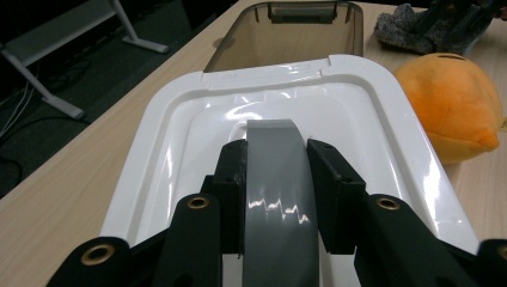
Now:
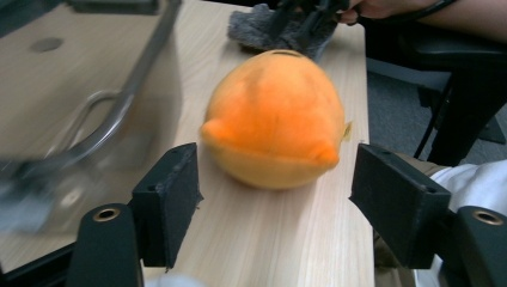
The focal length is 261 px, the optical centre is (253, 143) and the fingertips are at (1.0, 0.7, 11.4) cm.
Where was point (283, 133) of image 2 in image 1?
[453, 119]
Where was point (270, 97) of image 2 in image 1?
[444, 92]
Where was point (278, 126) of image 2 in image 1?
[449, 114]
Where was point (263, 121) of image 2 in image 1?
[437, 110]
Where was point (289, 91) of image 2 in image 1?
[460, 88]
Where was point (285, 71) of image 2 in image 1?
[455, 72]
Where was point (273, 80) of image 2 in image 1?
[445, 79]
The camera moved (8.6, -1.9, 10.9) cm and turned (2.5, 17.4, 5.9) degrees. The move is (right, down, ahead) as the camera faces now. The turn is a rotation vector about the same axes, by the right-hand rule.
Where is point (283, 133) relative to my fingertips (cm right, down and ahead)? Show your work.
In image 1: (453, 119)
Lens distortion: small
Corrected for the turn = (453, 119) rotated by (-2.5, -17.4, -5.9) degrees = (346, 120)
Parallax in x = 346 - 283 = 63 px
Pixels from centre = 346 - 253 = 93 px
Depth = (focal length * move right - pixels from centre * move ahead) / parallax = (261 * 8.6 - 93 * 10.9) / 63 = (2244.6 - 1013.7) / 63 = 1230.9 / 63 = 19.5 cm
Right of the camera = (x - centre x) * depth / focal length = (283 - 253) * 19.5 / 261 = 2.2 cm
Down from the camera = (y - centre y) * depth / focal length = (133 - 143) * 19.5 / 261 = -0.7 cm
From the fingertips = (right, down, depth) - fingertips = (2.2, -0.7, 19.5) - (1.0, 0.7, 11.4) = (1.2, -1.4, 8.1) cm
Would the fingertips close on that exact spot? no
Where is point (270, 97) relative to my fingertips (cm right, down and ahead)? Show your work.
In image 1: (444, 92)
Lens distortion: small
Corrected for the turn = (444, 92) rotated by (-2.5, -17.4, -5.9) degrees = (337, 98)
Parallax in x = 337 - 270 = 67 px
Pixels from centre = 337 - 253 = 84 px
Depth = (focal length * move right - pixels from centre * move ahead) / parallax = (261 * 8.6 - 84 * 10.9) / 67 = (2244.6 - 915.6) / 67 = 1329 / 67 = 19.8 cm
Right of the camera = (x - centre x) * depth / focal length = (270 - 253) * 19.8 / 261 = 1.3 cm
Down from the camera = (y - centre y) * depth / focal length = (97 - 143) * 19.8 / 261 = -3.5 cm
From the fingertips = (right, down, depth) - fingertips = (1.3, -3.5, 19.8) - (1.0, 0.7, 11.4) = (0.3, -4.2, 8.4) cm
Would the fingertips close on that exact spot? no
